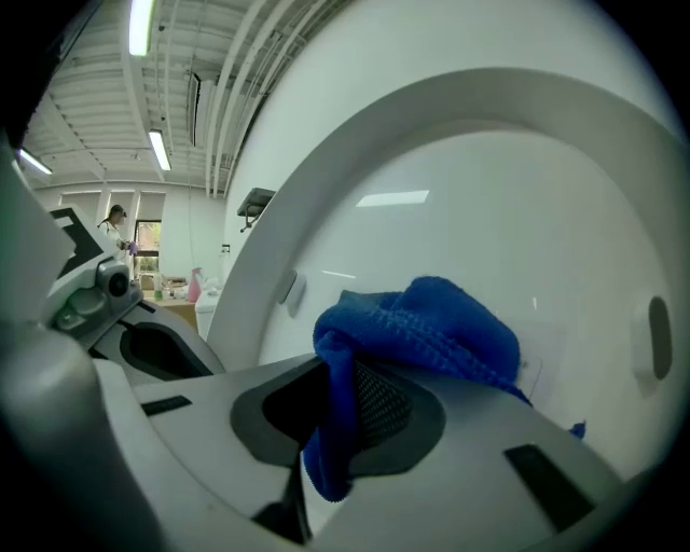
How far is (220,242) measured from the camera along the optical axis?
3524mm

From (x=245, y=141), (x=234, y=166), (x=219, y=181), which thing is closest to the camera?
(x=245, y=141)

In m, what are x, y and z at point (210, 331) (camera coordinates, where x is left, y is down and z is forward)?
(0.156, 0.065, 0.156)

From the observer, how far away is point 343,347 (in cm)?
9.5

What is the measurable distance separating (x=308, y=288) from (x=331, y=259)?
37 mm

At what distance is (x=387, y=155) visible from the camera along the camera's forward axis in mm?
125

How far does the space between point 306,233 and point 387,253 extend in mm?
97

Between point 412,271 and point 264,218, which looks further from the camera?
point 264,218

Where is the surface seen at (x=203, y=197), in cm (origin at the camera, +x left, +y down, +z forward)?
(358.5, -202.9, 316.6)

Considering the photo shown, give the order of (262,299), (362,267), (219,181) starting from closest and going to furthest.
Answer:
(362,267), (262,299), (219,181)

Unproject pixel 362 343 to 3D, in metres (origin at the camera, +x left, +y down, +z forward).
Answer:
(-0.011, 0.039, 0.090)

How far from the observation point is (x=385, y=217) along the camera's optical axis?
11.7cm

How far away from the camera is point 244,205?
1.613ft

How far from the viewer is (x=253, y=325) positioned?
184mm

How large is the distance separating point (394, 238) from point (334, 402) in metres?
0.118

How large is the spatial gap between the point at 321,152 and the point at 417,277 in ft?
0.464

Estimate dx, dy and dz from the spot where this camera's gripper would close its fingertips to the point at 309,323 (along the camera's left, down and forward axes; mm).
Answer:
(23, -10, 38)

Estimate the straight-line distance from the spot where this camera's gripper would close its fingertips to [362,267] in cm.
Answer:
6.5

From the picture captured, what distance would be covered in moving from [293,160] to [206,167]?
329.7 cm

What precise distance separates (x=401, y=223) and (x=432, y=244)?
2.8cm

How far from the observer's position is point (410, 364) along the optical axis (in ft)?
0.255

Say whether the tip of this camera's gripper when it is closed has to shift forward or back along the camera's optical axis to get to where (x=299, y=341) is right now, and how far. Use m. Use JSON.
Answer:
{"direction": "forward", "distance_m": 0.043}

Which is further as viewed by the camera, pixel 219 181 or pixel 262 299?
pixel 219 181

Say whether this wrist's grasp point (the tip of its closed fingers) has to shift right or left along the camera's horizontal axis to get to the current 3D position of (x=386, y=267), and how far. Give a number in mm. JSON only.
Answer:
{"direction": "right", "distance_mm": 36}

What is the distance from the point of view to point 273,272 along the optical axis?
0.176 meters

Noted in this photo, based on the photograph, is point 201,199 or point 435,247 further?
point 201,199

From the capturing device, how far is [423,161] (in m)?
0.103
